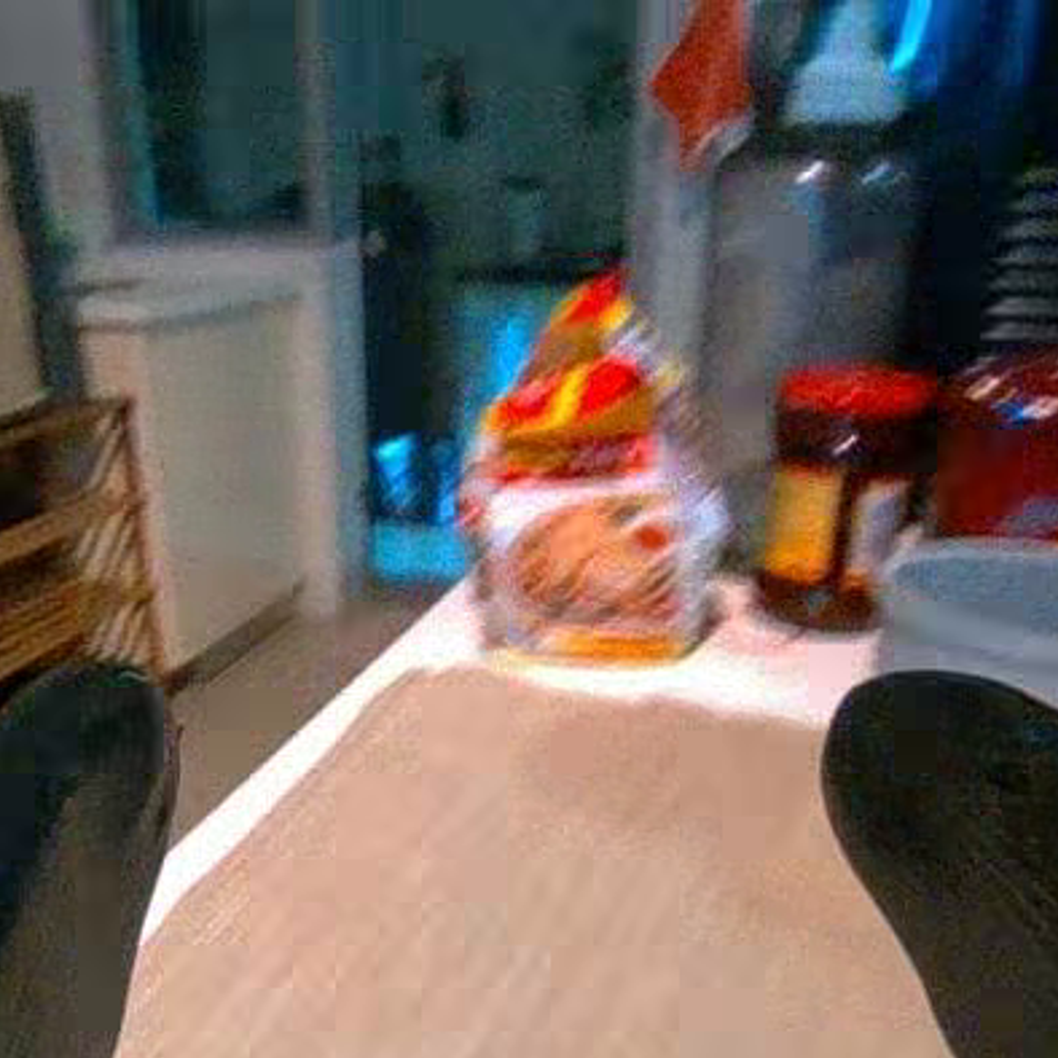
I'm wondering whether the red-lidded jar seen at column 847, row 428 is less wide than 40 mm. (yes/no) no
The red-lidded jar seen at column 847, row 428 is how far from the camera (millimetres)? 439 mm
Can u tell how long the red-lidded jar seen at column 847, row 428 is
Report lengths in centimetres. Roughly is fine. 11 cm
